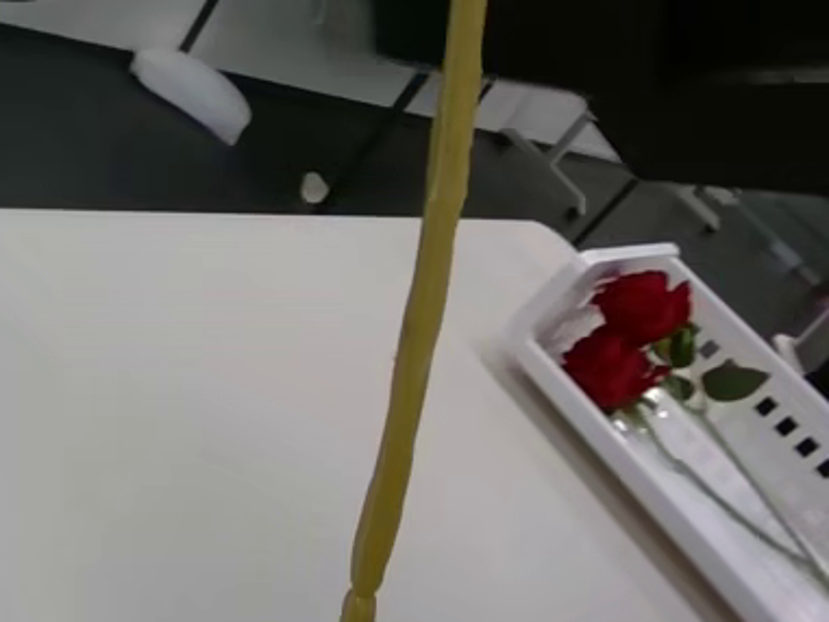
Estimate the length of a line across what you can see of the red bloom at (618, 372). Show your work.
Real size ≈ 6.6 cm
Endpoints: (586, 340), (641, 395)
Size in pixels = sqrt((641 - 586)^2 + (395 - 340)^2) = 78 px
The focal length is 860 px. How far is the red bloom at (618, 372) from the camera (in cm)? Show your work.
Depth = focal length * real size / size in pixels = 860 * 6.6 / 78 = 72.8 cm
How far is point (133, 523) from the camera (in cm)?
41.7
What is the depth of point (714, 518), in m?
0.744
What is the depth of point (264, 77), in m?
2.958
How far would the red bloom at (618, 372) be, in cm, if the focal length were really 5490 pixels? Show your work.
Depth = focal length * real size / size in pixels = 5490 * 6.6 / 78 = 464.5 cm
